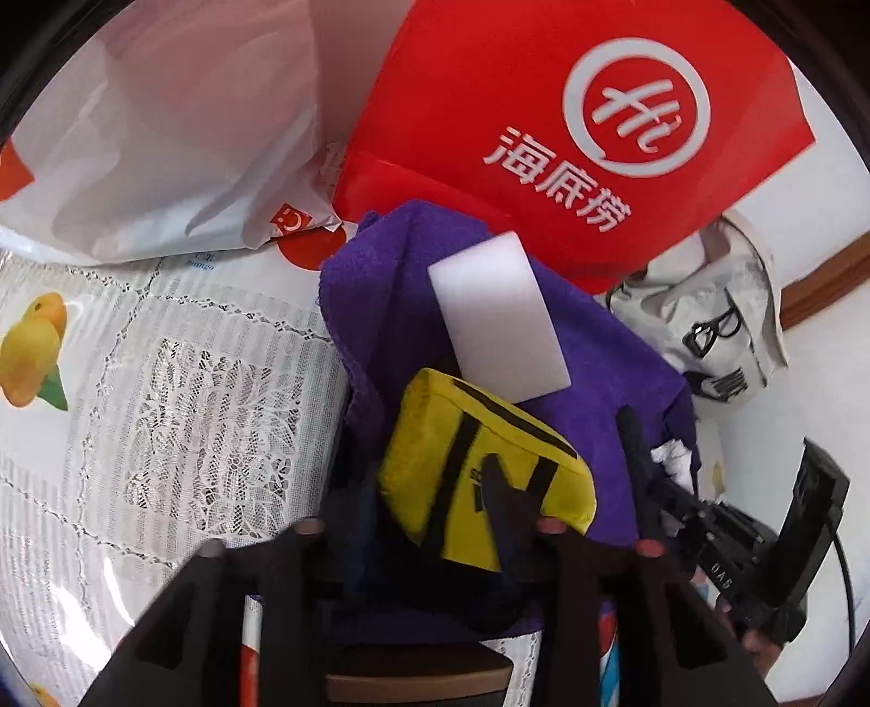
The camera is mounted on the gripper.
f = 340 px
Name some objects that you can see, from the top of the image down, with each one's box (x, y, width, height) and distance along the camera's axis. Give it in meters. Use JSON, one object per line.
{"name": "purple towel", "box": [320, 201, 377, 344], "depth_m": 0.136}
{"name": "white sponge", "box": [428, 232, 142, 171], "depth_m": 0.156}
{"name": "yellow black pouch", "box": [378, 369, 218, 202], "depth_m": 0.128}

